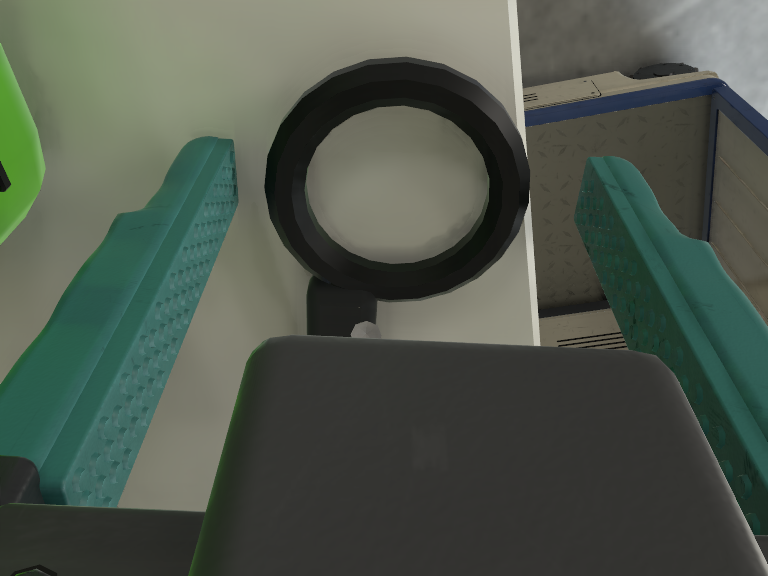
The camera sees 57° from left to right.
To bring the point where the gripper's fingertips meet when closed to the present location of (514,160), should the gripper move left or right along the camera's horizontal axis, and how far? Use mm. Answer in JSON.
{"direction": "right", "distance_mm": 23}

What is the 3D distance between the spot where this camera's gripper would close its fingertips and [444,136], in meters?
0.013

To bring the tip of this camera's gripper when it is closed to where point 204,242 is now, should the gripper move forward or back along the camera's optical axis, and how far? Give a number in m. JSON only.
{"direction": "back", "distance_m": 0.029}

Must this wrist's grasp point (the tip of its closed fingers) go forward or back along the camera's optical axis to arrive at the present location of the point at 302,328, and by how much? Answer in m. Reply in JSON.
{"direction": "forward", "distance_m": 0.027}

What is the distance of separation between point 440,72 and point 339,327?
0.222 feet

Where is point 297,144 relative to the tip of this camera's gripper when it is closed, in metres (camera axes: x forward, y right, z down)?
(-0.014, -0.025, -0.006)

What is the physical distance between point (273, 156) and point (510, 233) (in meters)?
0.057

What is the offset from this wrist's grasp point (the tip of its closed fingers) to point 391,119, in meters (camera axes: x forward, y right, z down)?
(-0.007, -0.004, -0.013)

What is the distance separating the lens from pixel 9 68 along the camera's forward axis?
0.144 meters

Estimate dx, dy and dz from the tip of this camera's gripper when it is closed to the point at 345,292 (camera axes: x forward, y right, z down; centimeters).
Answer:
(0.8, -1.5, 2.7)

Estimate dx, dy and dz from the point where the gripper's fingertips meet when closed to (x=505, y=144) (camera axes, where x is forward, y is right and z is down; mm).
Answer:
(-14, 20, -5)

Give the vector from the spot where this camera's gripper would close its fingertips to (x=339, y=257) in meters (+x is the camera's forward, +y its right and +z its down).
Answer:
(0.005, -0.017, 0.018)

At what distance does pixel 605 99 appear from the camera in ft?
3.193

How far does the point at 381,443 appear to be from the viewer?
0.140 ft

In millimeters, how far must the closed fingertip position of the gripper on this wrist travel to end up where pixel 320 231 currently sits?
25

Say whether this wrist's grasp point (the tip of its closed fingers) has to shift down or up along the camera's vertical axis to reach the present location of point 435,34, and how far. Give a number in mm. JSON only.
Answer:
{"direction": "up", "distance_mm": 28}

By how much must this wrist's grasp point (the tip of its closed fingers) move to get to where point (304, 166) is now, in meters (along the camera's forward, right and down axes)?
(-0.009, -0.024, -0.002)

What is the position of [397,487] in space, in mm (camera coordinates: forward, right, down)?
(40, 1, 11)

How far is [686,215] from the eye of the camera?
1.069m
